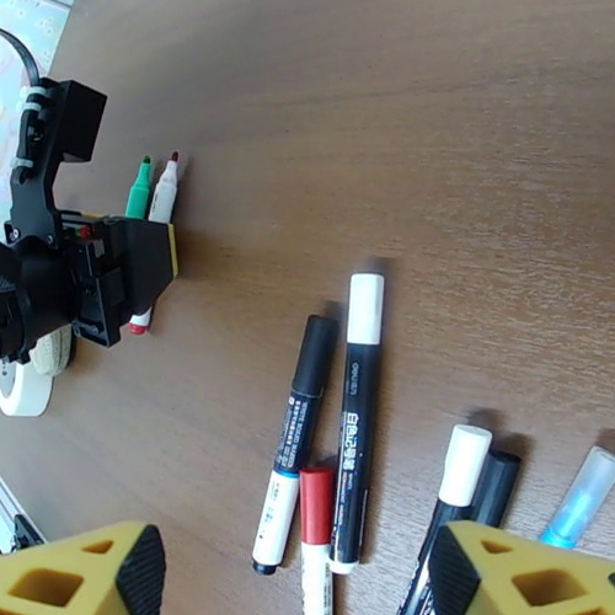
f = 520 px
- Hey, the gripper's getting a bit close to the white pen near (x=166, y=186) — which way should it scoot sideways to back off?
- right
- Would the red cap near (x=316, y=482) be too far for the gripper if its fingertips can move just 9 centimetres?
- yes
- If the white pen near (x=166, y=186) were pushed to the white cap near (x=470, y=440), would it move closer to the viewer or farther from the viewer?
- closer
